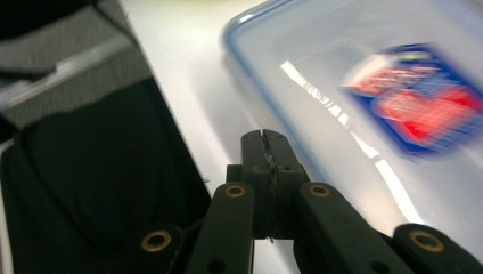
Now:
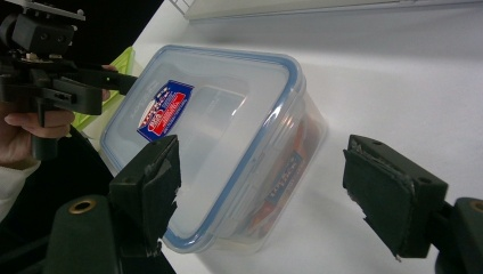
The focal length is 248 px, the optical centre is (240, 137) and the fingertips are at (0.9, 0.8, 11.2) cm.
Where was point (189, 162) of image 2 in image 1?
out of view
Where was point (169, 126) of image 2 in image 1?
[442, 141]
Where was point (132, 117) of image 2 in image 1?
[318, 50]
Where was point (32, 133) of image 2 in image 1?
out of view
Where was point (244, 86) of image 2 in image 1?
out of view
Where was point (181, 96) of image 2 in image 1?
[475, 101]
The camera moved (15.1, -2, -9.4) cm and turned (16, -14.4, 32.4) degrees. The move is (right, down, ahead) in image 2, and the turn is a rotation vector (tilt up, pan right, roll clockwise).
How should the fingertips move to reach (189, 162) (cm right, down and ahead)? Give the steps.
Match in image 1: out of view, so can't triangulate
Depth ≈ 14.5 cm
Right of the camera = (x - centre x) × depth / focal length = (189 - 240) × 14.5 / 248 = -3.0 cm
Down from the camera = (y - centre y) × depth / focal length = (162 - 137) × 14.5 / 248 = 1.5 cm
From the fingertips = (right, down, depth) - fingertips = (-3.0, 1.5, 14.5) - (0.9, 0.8, 11.2) = (-3.9, 0.7, 3.3) cm
Between the fingers? no
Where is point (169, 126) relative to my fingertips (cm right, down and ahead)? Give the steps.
Match in image 1: (442, 141)
Lens distortion: small
With the camera's turn undone = (442, 141) rotated by (-16, 14.4, -32.4) degrees = (544, 59)
Disparity in x = 544 - 169 = 375 px
Pixels from centre = 544 - 240 = 304 px
Depth = (focal length × move right - pixels from centre × move ahead) / disparity = (248 × 15.1 - 304 × (-9.4)) / 375 = (3744.8 - (-2857.6)) / 375 = 6602.4 / 375 = 17.6 cm
Right of the camera = (x - centre x) × depth / focal length = (169 - 240) × 17.6 / 248 = -5.0 cm
Down from the camera = (y - centre y) × depth / focal length = (126 - 137) × 17.6 / 248 = -0.8 cm
From the fingertips = (right, down, depth) - fingertips = (-5.0, -0.8, 17.6) - (0.9, 0.8, 11.2) = (-5.9, -1.6, 6.4) cm
Between the fingers? no
